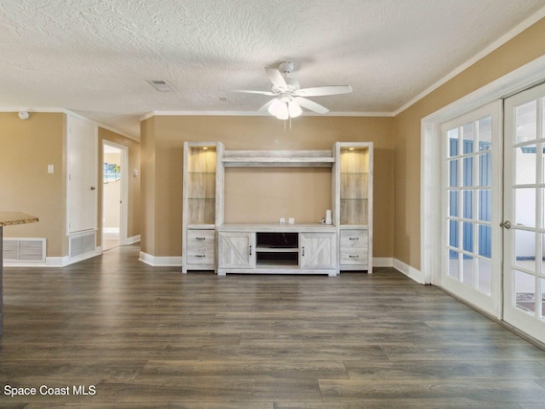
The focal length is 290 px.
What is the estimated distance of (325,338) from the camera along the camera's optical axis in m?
2.39

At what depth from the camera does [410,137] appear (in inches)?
169

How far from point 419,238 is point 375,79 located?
2209mm

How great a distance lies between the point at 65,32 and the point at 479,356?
426 centimetres

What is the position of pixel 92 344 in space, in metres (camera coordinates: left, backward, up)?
(1.42, -2.27, -1.10)

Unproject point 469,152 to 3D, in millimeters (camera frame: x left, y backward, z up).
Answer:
(-2187, -3207, 574)

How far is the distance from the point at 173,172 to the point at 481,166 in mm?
4306

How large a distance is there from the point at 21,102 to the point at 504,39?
6.23 meters

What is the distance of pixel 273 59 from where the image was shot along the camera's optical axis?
119 inches

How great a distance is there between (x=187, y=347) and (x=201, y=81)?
9.86 ft

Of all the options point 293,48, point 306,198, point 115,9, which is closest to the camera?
point 115,9

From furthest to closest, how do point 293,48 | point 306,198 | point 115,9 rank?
point 306,198 > point 293,48 > point 115,9

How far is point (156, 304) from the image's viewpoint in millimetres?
3148

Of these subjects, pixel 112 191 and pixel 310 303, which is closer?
pixel 310 303

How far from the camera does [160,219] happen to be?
4.93 metres

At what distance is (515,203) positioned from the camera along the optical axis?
2594 mm

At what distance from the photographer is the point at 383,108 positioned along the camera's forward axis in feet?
15.2

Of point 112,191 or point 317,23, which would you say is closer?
point 317,23

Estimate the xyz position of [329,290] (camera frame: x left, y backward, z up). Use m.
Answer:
(-0.71, -3.64, -1.08)

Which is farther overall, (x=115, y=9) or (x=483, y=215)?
(x=483, y=215)

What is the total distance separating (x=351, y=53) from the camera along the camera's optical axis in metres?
2.87

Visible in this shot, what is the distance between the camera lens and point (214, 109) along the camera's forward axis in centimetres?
477

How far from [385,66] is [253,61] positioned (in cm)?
145
